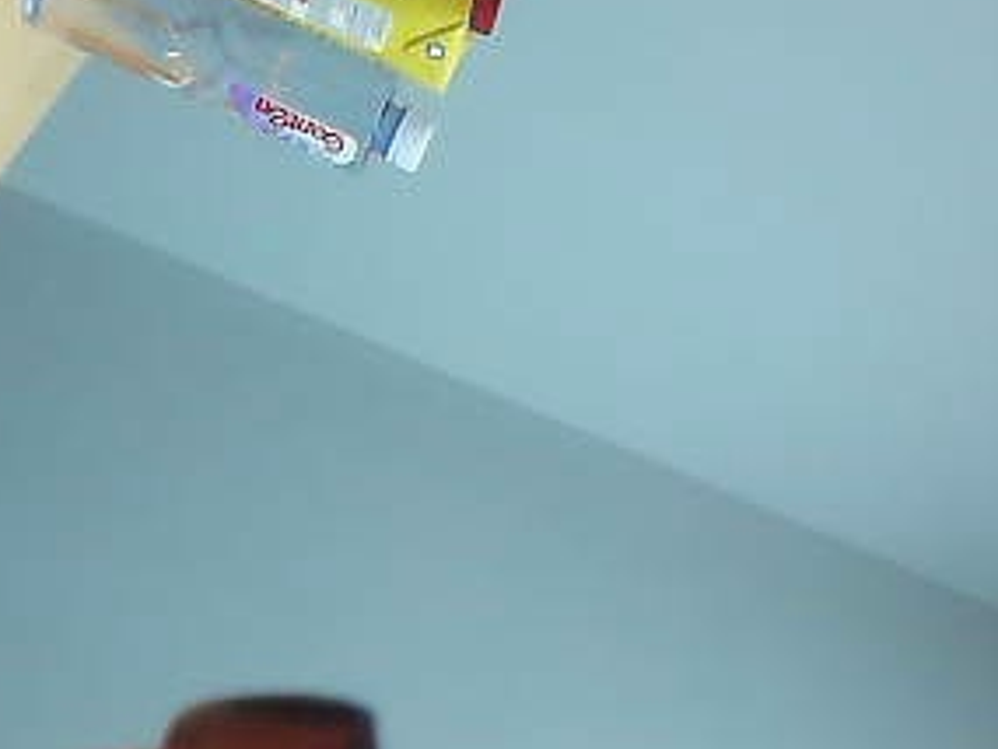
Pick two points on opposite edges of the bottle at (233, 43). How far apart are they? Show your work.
Actual span ≈ 6.0 cm
Endpoints: (207, 100), (252, 5)
Apparent span = √((252 - 207)² + (100 - 5)²) = 105 px
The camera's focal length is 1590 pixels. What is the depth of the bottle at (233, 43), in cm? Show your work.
Distance = focal length × actual span / apparent span = 1590 × 6.0 / 105 = 90.9 cm
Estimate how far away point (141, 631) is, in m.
2.204
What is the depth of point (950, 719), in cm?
264.6
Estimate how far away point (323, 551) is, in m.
2.424
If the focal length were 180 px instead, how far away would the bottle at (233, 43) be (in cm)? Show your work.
Distance = focal length × actual span / apparent span = 180 × 6.0 / 105 = 10.3 cm
